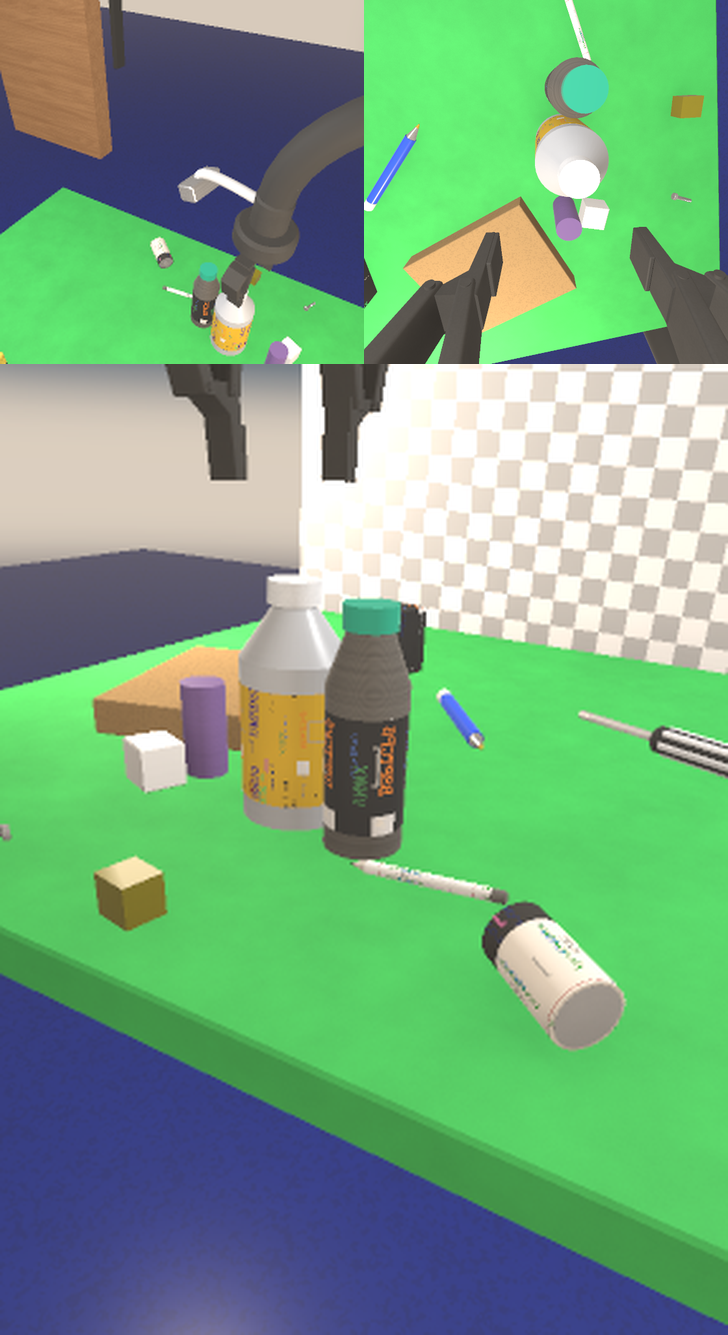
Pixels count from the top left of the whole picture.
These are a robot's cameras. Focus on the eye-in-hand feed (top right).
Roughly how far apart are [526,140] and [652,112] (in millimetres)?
154

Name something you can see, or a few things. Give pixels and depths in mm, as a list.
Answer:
- cylinder (566, 218): 284 mm
- bottle (569, 156): 198 mm
- box (522, 265): 347 mm
- cube (593, 213): 321 mm
- pen (577, 28): 269 mm
- bolt (676, 196): 340 mm

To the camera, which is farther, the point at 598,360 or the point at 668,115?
the point at 598,360

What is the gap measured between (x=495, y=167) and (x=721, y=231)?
1202mm

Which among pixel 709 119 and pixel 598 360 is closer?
pixel 709 119

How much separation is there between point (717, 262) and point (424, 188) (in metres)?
0.43

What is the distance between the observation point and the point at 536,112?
305 mm

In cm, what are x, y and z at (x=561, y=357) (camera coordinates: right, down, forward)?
(8.6, 94.8, 139.6)

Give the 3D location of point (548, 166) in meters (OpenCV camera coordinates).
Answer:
(0.002, -0.013, 0.210)

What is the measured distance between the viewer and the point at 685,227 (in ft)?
1.21

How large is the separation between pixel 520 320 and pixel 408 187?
0.27 metres

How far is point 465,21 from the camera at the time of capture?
27.0 centimetres

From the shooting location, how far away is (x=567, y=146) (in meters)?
0.20

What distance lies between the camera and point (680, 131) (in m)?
0.32

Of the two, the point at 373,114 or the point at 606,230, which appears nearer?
the point at 373,114

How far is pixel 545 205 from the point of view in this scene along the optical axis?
0.35 metres

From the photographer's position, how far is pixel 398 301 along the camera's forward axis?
0.40 meters

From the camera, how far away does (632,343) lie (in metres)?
1.38
